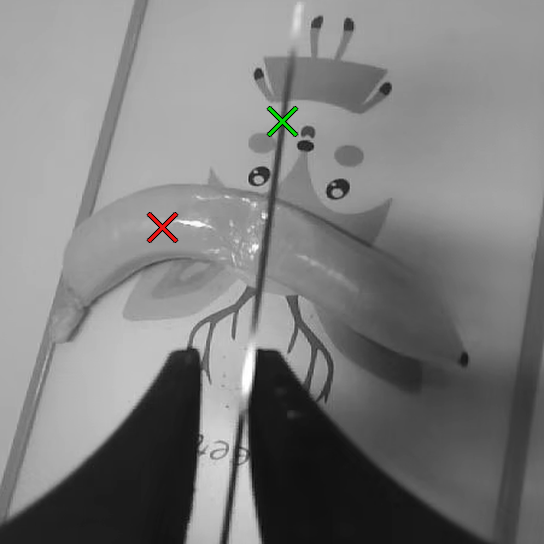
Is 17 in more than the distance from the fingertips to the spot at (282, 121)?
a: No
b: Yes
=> b
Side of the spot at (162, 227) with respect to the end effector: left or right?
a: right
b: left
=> b
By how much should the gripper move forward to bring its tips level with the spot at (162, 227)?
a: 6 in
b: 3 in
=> a
